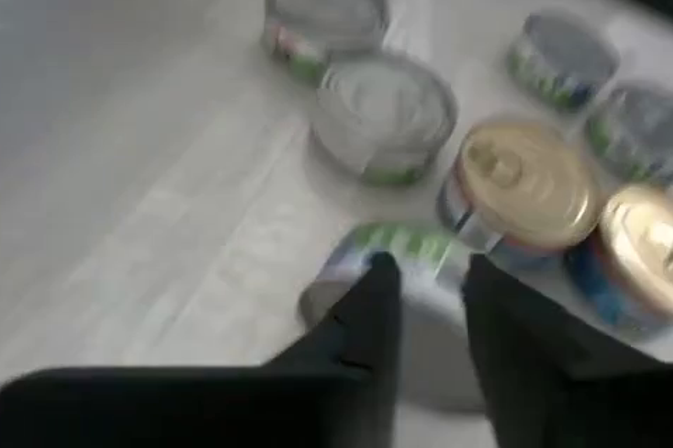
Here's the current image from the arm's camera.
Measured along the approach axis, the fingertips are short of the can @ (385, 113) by 176mm.
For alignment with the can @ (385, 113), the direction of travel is left.
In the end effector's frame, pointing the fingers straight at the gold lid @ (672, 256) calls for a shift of 149mm right and 61mm down.
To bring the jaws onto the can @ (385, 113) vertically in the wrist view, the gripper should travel 11mm up.
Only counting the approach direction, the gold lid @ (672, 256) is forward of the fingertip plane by 132mm.
